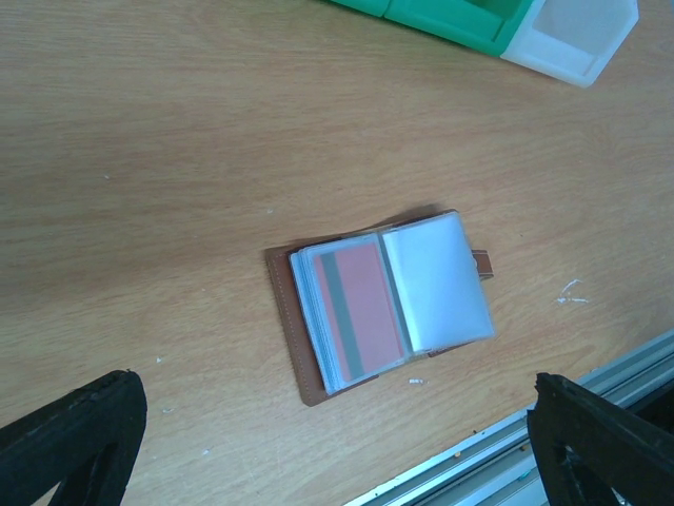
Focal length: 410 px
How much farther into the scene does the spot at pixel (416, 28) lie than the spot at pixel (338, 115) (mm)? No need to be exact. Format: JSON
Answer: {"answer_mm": 48}
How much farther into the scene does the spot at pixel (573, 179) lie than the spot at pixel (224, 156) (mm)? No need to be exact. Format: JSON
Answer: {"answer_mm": 151}
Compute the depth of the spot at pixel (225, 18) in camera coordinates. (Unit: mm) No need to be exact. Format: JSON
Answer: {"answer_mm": 288}
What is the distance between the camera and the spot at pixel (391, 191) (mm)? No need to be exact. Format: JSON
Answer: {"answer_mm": 324}
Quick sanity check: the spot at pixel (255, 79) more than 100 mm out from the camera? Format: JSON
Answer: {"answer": true}
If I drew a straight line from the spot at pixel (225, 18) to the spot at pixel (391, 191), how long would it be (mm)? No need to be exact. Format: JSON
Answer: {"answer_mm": 172}
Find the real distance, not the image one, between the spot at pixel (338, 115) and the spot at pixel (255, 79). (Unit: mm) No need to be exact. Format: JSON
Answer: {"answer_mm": 66}
